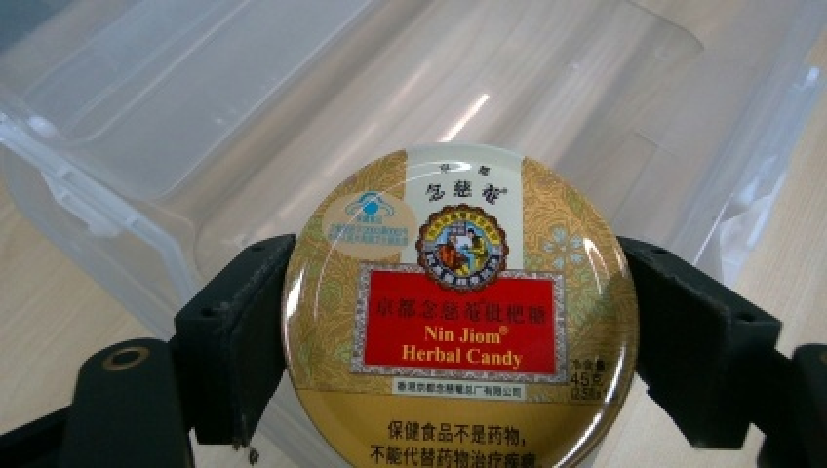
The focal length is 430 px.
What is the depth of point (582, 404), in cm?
7.4
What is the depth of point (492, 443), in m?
0.072
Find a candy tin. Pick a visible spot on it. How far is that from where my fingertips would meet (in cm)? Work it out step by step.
Where the fingertips would meet: pixel (449, 262), depth ~ 11.4 cm
Candy tin: pixel (461, 322), depth ~ 7.7 cm
Forward = object depth - fingertip depth = 7.7 - 11.4 = -3.7 cm
Right of the fingertips ~ -0.1 cm
Down from the fingertips ~ 0.9 cm
Total distance = sqrt(forward**2 + right**2 + down**2) = sqrt((-3.7)**2 + (-0.1)**2 + 0.9**2) = 3.8 cm
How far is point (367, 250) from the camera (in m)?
0.080
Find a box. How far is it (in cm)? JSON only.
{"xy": [194, 112], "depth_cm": 25.1}
